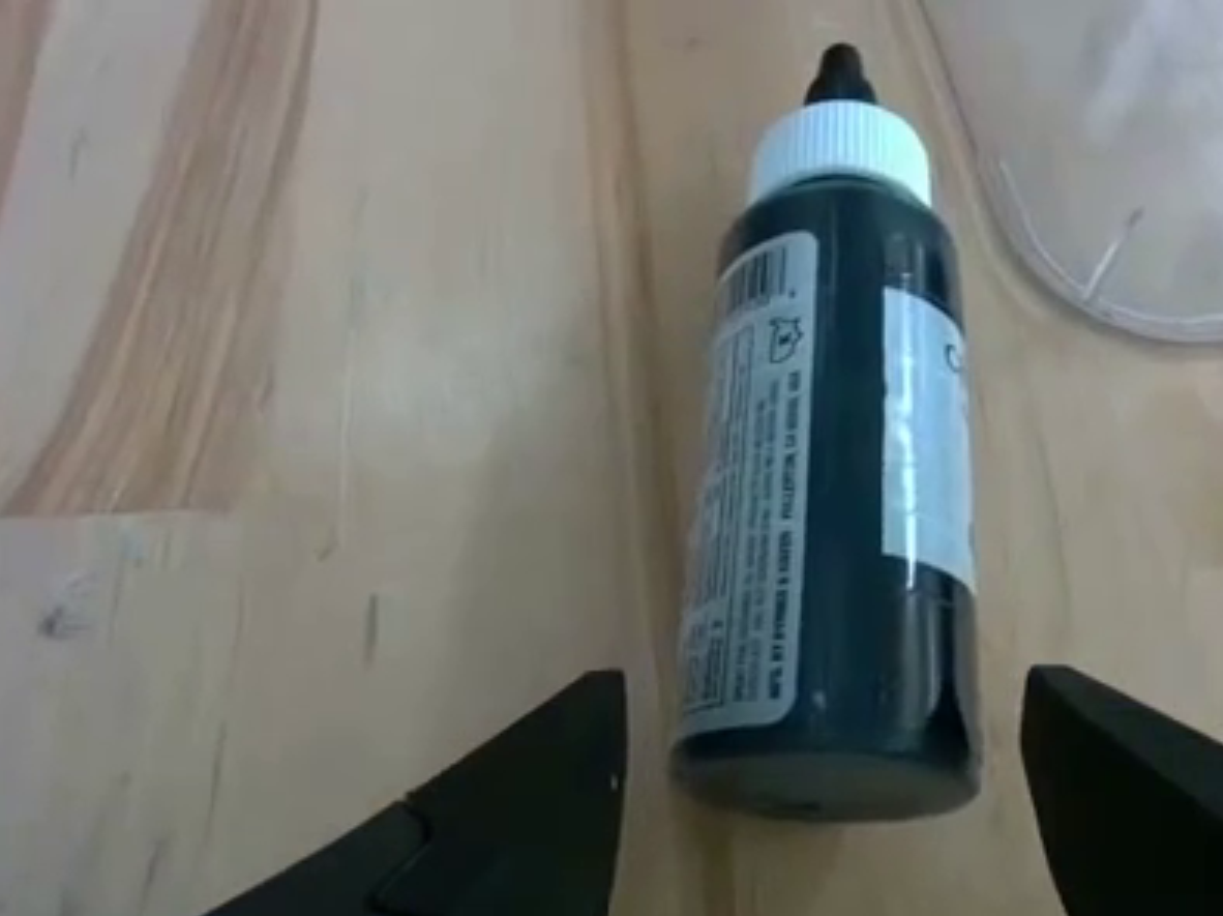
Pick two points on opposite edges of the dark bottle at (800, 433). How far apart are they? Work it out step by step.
True size ~ 2.9 cm
Edges: (709, 433), (966, 433)
Size in the image = 966 - 709 = 257 px
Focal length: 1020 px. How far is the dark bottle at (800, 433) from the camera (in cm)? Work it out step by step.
Distance from the camera = focal length * true size / size in the image = 1020 * 2.9 / 257 = 11.5 cm
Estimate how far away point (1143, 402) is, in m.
0.16
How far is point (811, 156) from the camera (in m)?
0.13
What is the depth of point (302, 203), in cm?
15.9
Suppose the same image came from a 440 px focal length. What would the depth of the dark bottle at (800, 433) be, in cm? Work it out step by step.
Distance from the camera = focal length * true size / size in the image = 440 * 2.9 / 257 = 5.0 cm
